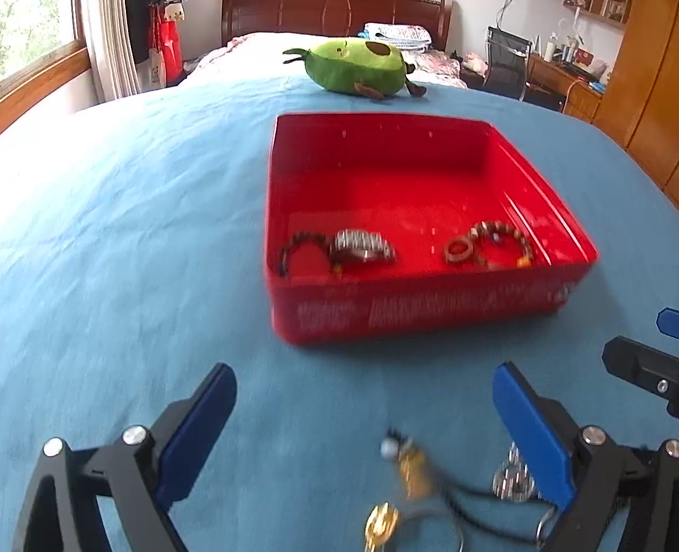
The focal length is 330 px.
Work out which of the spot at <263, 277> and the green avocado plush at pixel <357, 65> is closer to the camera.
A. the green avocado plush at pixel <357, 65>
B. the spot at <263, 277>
B
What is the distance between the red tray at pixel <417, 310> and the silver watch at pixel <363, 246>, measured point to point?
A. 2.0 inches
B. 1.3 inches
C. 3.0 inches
C
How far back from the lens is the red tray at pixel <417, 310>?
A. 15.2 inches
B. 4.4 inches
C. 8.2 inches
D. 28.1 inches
C
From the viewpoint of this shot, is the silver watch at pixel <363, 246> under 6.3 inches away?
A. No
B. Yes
A
